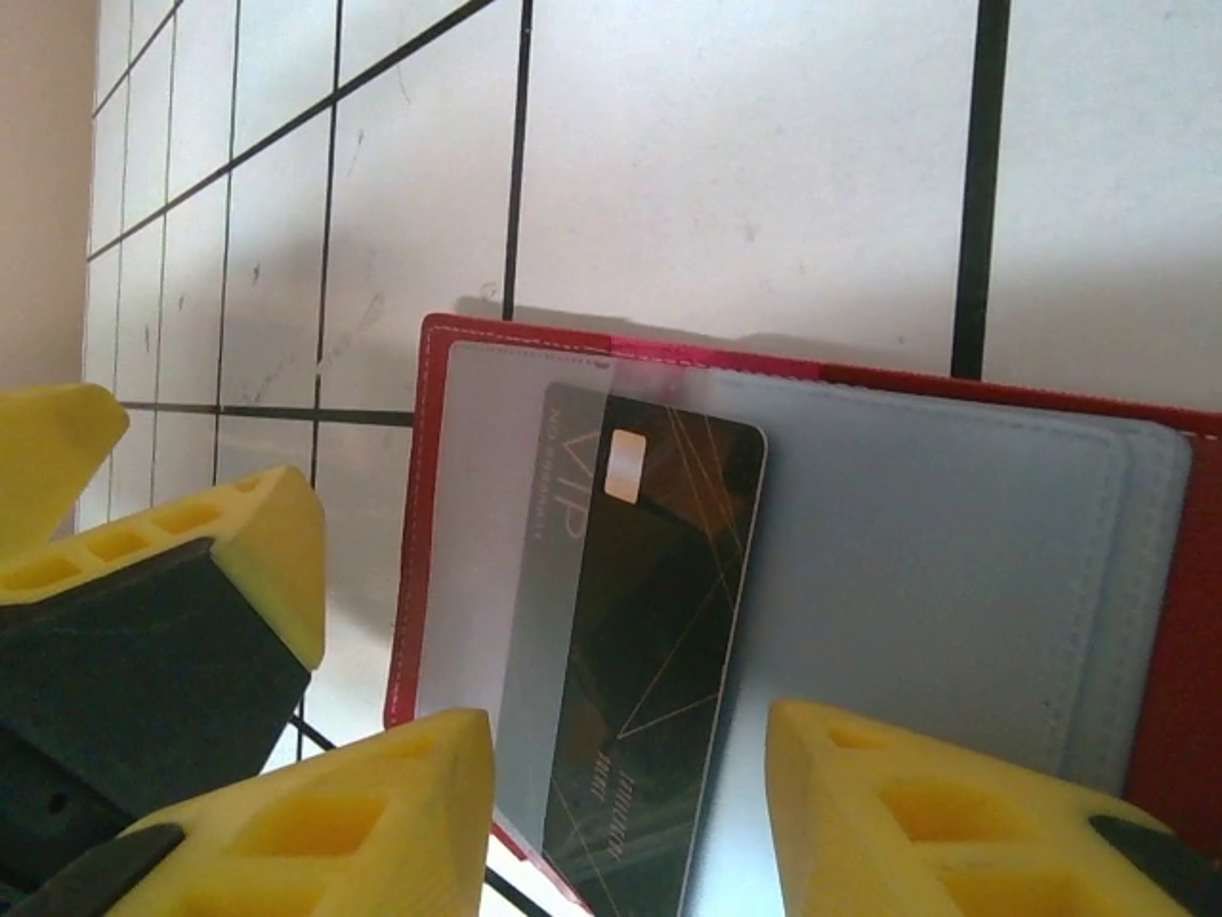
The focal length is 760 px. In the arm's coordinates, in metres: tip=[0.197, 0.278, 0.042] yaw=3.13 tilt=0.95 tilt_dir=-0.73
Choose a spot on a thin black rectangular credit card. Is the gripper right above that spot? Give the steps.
Thin black rectangular credit card: pixel (650, 631)
Where the gripper would land: (737, 716)
Offset right in the image ~ -0.015 m
Offset up in the image ~ 0.011 m
Image right, in the arm's axes = (cos(yaw), sin(yaw)) = (cos(3.13), sin(3.13)) = (-1.000, 0.012)
Image up, in the arm's axes = (-sin(yaw), cos(yaw)) = (-0.012, -1.000)
Move = offset right * image right + offset up * image up = -0.015 * (-1.000, 0.012) + 0.011 * (-0.012, -1.000) = (0.015, -0.011) m
New position = tip + move = (0.197, 0.278) + (0.015, -0.011) = (0.212, 0.267) m
Distance to move = sqrt(0.015**2 + (-0.011)**2) = 0.019 m
Lined up (within 0.02 m)? 0.019 < 0.02, so yes
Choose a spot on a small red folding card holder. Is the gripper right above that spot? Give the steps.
Small red folding card holder: pixel (1177, 612)
Where the gripper would land: (737, 716)
Offset right in the image ~ 0.053 m
Offset up in the image ~ 0.017 m
Image right, in the arm's axes = (cos(yaw), sin(yaw)) = (cos(3.13), sin(3.13)) = (-1.000, 0.012)
Image up, in the arm's axes = (-sin(yaw), cos(yaw)) = (-0.012, -1.000)
Move = offset right * image right + offset up * image up = 0.053 * (-1.000, 0.012) + 0.017 * (-0.012, -1.000) = (-0.053, -0.016) m
New position = tip + move = (0.197, 0.278) + (-0.053, -0.016) = (0.144, 0.262) m
Distance to move = sqrt((-0.053)**2 + (-0.016)**2) = 0.055 m
Lined up (within 0.02 m)? 0.055 >= 0.02, so no
